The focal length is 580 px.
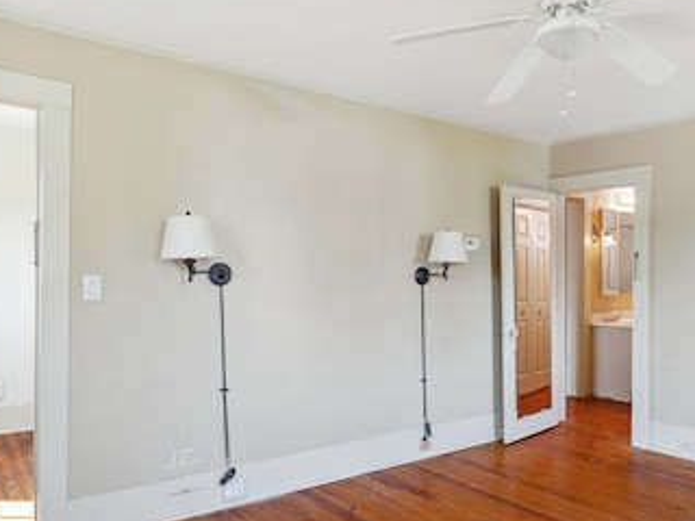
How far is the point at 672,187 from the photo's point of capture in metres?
4.02

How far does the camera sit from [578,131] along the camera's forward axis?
4.52 m

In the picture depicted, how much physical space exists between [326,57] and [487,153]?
1.88 metres

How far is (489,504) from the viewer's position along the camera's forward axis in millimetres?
3272

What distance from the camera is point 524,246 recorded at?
4.72 metres

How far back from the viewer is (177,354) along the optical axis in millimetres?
3248

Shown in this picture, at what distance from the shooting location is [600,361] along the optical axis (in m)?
5.79

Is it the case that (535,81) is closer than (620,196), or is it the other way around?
(535,81)

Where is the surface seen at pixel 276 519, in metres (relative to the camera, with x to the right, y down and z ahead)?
(-0.36, 1.39, 3.21)

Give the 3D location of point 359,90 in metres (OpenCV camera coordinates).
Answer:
(0.10, -1.08, 3.72)

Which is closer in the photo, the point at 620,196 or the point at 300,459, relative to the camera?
the point at 300,459

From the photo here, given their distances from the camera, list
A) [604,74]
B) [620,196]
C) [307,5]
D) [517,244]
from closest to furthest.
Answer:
[307,5], [604,74], [517,244], [620,196]

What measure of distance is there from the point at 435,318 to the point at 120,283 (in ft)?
7.04

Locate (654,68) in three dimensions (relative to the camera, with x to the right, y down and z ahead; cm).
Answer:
(122, -76, 217)

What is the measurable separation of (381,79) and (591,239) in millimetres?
3554

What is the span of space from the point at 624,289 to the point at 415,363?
3.34 meters

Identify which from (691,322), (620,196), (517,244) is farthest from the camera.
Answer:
(620,196)

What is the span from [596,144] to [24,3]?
12.8 ft

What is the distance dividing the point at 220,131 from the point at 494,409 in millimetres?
2936

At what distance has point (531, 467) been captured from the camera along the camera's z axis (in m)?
3.85

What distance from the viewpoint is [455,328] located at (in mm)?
4361

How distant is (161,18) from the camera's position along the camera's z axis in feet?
9.25

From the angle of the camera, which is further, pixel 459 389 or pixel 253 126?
pixel 459 389
